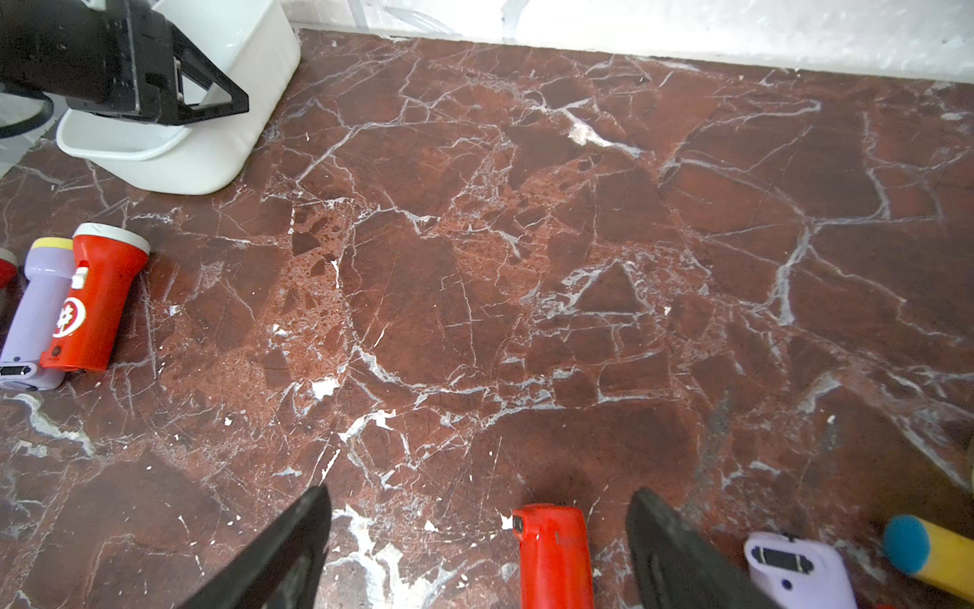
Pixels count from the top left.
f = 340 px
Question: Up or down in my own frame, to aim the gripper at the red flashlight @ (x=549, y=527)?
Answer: Down

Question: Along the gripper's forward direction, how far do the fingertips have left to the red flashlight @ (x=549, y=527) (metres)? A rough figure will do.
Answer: ~0.05 m

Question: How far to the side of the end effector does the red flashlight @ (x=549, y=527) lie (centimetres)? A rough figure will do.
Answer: Right by 4 cm

